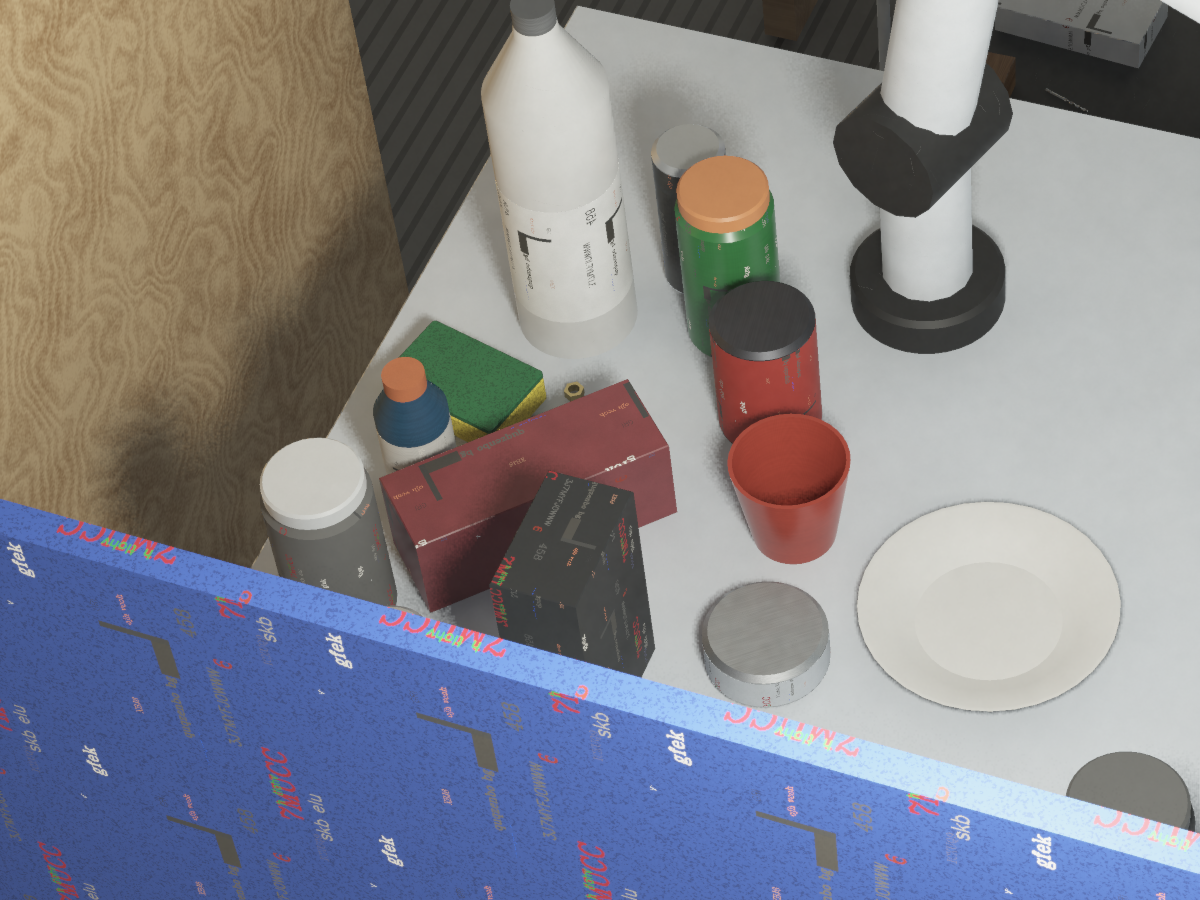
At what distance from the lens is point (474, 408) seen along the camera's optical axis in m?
2.416

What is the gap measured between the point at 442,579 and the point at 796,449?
260 mm

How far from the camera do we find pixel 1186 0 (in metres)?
2.023

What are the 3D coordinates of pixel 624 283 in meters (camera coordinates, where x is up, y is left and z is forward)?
(0.120, -0.018, 2.448)

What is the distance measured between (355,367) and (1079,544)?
0.934 meters

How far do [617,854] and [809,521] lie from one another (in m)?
0.648

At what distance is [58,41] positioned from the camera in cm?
239.9

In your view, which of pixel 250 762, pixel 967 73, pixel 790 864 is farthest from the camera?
pixel 967 73

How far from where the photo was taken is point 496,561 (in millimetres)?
2330

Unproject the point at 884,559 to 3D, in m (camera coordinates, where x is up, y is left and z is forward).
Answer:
(-0.074, -0.194, 2.307)

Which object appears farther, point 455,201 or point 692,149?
point 455,201

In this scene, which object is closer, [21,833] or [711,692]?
[21,833]

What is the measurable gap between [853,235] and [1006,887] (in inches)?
40.92

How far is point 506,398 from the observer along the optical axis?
241.9cm

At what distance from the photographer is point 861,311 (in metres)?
2.451

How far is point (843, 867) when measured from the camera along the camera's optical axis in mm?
1597

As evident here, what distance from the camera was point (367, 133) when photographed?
294.5cm
